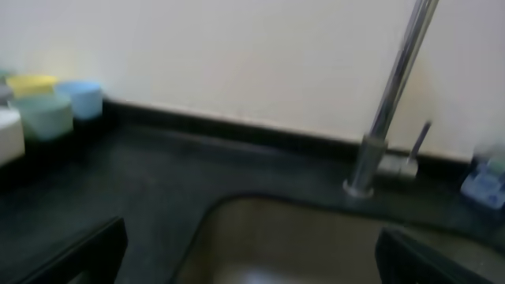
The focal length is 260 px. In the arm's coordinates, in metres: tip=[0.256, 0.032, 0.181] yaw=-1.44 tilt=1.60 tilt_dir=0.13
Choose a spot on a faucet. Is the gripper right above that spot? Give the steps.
Faucet: at (358, 188)
Where the gripper would land: below the picture
Gap right in the picture ≈ 0.176 m
Gap up in the picture ≈ 0.261 m
Picture right, in the arm's axes = (cos(yaw), sin(yaw)) = (cos(-1.44), sin(-1.44)) = (0.130, -0.991)
Picture up, in the arm's axes = (-sin(yaw), cos(yaw)) = (0.991, 0.130)
Move = gap right × picture right + gap up × picture up = 0.176 × (0.130, -0.991) + 0.261 × (0.991, 0.130) = (0.282, -0.140) m
Goal = tip + move = (0.256, 0.032) + (0.282, -0.140) = (0.538, -0.108) m
Distance to move = √(0.282² + (-0.140)²) = 0.315 m
Lined up (within 0.02 m)? 0.315 ≥ 0.02, so no
